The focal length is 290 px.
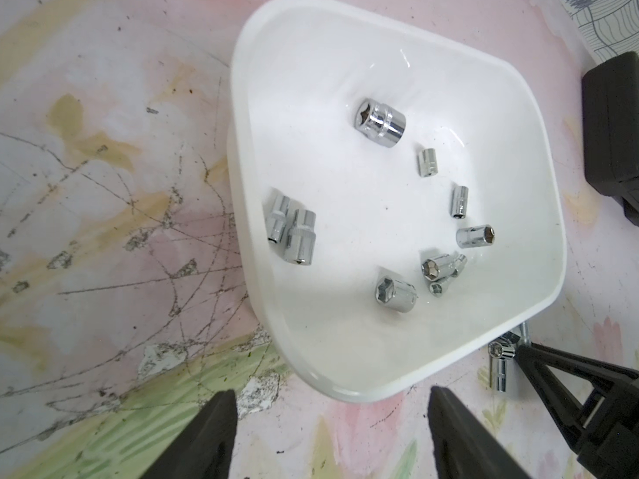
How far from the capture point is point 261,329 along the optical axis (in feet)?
0.547

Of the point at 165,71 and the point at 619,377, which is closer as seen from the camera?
the point at 165,71

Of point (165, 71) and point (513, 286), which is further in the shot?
point (513, 286)

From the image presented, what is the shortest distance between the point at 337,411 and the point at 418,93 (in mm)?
215

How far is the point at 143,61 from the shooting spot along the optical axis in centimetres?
15.6

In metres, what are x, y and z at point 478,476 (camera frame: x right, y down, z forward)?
(0.036, 0.051, 0.064)

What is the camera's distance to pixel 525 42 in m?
0.368

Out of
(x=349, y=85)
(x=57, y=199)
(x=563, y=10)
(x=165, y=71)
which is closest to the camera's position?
(x=57, y=199)

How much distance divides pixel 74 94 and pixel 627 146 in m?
0.575

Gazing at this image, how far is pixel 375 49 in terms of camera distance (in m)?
0.164

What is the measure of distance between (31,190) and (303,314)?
137mm

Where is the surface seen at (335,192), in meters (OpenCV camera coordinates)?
(0.011, -0.029, 0.196)

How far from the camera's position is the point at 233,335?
159 millimetres

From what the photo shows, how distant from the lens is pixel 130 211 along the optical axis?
0.477 ft

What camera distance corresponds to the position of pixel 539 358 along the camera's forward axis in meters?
0.258

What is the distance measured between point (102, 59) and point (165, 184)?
0.062m

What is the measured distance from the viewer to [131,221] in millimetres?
145

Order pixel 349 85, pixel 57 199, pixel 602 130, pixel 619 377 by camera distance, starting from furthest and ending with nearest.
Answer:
pixel 602 130 → pixel 619 377 → pixel 349 85 → pixel 57 199

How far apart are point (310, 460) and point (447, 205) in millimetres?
204

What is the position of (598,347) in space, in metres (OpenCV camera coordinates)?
(0.361, 0.131, 0.358)

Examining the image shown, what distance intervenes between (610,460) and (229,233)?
0.979ft

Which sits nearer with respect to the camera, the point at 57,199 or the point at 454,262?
the point at 57,199

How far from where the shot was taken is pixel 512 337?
272 millimetres
